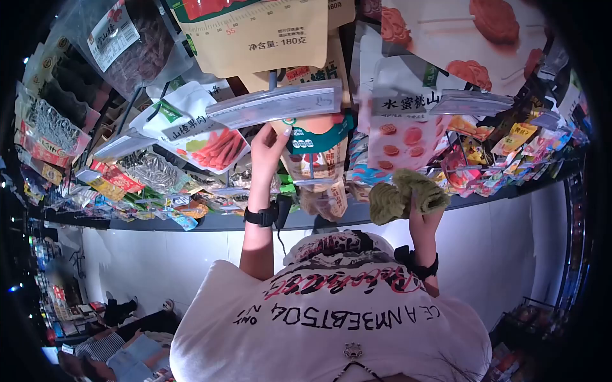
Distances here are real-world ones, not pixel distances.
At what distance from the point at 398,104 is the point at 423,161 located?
168mm

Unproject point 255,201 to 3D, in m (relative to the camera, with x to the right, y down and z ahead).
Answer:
(-0.092, 0.019, 0.348)

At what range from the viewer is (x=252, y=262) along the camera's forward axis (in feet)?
1.207

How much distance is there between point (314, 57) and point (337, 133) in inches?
10.22

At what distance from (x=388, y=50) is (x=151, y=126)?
374 mm

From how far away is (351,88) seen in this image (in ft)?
1.043

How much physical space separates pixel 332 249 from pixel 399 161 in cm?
24.9

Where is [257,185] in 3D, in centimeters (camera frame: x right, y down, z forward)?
(-8.6, -1.1, 34.4)

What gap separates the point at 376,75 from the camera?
0.186 m

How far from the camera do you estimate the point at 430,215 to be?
0.262m

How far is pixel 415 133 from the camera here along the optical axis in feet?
0.889

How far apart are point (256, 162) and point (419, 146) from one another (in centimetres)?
28.9

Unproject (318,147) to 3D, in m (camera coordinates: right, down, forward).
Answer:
(0.025, -0.086, 0.381)

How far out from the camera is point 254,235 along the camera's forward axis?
0.364m

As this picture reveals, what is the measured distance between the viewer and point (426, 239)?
280mm

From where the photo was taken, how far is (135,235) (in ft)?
4.898

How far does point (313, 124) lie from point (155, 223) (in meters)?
1.804

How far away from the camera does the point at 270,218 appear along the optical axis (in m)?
0.368
